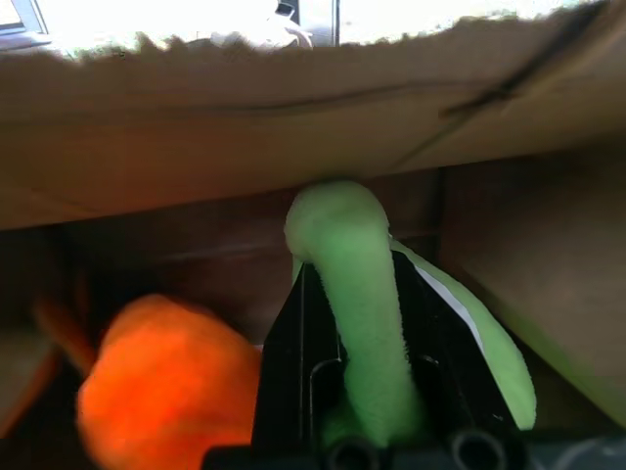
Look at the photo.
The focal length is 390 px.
### For this image, determine the depth of pixel [329, 417]. Measure in centimetres. Format: JSON
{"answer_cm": 5.9}

### Nearer to camera: the rounded orange plush toy seen at [161, 388], or the fuzzy green plush toy seen at [358, 313]? Format: JSON
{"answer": "fuzzy green plush toy"}

### Estimate the extra distance from the camera to pixel [161, 388] compared with pixel [378, 343]. Measure in centimetres. Format: JSON
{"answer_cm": 5.7}

### What is the distance between the camera and pixel [483, 322] in centimetres? Format: JSON
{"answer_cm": 9.6}

### What's the distance from my viewpoint to pixel [85, 411] in centimetres? Format: JSON
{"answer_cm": 11.8}

